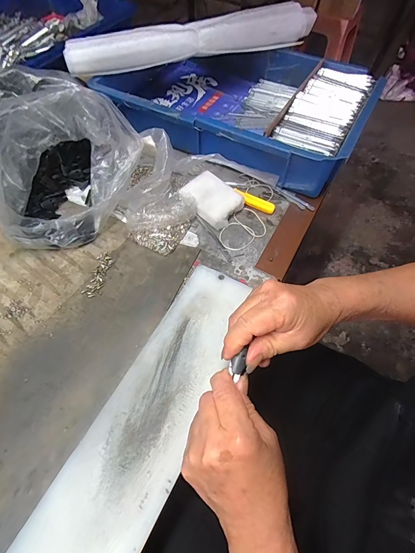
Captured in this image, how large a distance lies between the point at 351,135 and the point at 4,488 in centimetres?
56.6

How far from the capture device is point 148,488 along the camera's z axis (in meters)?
0.259

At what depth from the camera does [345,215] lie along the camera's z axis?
4.142 ft

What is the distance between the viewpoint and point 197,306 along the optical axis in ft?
1.160

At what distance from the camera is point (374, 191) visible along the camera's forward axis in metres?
1.347

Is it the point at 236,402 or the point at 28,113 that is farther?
the point at 28,113

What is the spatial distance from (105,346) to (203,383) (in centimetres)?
11.8

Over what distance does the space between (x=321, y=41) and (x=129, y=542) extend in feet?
5.622

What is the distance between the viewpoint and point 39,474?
271mm

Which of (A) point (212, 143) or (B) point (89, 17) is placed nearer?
(A) point (212, 143)

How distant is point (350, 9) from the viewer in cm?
120.3

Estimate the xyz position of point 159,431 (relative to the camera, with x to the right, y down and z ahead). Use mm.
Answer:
(-45, 146, 282)

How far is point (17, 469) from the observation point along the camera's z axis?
27.3 centimetres

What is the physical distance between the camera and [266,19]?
507 mm

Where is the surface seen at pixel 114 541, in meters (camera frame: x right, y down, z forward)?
(-0.074, 0.213, 0.241)

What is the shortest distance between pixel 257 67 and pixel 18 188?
49.2 centimetres

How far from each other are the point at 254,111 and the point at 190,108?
122 mm

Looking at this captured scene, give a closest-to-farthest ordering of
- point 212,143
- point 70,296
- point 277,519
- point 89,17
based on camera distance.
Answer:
point 277,519
point 70,296
point 212,143
point 89,17

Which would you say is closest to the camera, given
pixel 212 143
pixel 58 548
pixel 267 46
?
pixel 58 548

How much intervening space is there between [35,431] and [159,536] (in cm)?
22.1

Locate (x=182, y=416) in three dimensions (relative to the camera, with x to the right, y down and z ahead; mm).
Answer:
(-24, 135, 289)

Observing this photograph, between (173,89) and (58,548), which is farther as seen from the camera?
(173,89)

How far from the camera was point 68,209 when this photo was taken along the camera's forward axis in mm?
440
